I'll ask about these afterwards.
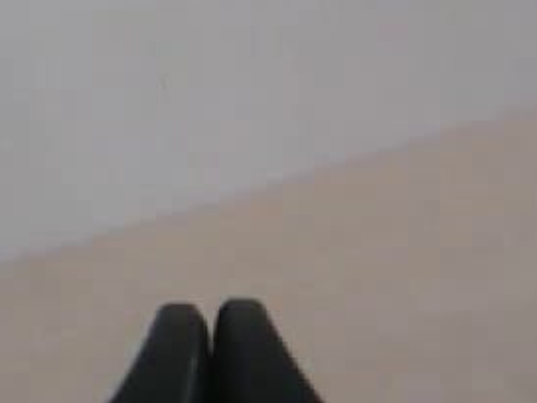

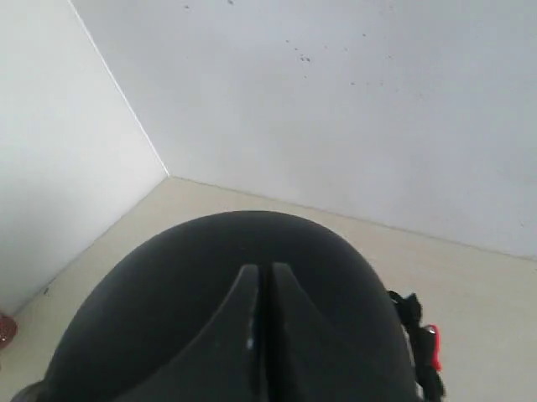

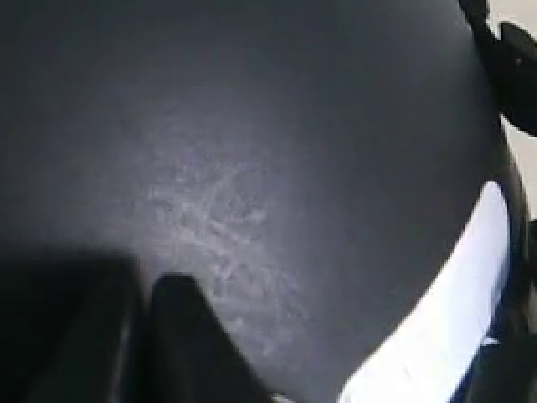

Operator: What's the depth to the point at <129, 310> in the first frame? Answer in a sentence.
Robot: The camera sees the point at <129, 310> in the first frame at a depth of 61.3 cm.
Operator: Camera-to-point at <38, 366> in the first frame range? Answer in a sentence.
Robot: Looking through the camera, the point at <38, 366> in the first frame is about 58.3 cm away.
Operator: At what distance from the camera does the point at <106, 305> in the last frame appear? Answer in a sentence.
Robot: The distance from the camera to the point at <106, 305> in the last frame is 10.6 cm.
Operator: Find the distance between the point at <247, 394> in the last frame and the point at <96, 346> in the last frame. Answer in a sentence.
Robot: The point at <96, 346> in the last frame lies at a distance from the point at <247, 394> in the last frame of about 1.7 cm.
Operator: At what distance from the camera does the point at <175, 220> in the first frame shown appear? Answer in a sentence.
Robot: The point at <175, 220> in the first frame shown has a depth from the camera of 71.7 cm.
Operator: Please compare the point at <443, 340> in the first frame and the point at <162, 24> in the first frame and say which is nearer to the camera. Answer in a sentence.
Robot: Looking at the point at <443, 340> in the first frame and the point at <162, 24> in the first frame, the camera sits closer to the point at <443, 340> in the first frame.
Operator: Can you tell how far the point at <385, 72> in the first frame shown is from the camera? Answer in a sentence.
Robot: The estimated depth of the point at <385, 72> in the first frame shown from the camera is 69.6 cm.
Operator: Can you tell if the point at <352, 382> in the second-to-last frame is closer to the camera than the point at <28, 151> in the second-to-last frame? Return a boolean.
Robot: true
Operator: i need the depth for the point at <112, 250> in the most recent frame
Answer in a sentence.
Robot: The point at <112, 250> in the most recent frame has a depth from the camera of 11.5 cm.
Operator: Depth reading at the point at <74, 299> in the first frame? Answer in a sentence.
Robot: Relative to the camera, the point at <74, 299> in the first frame sits at a depth of 64.5 cm.
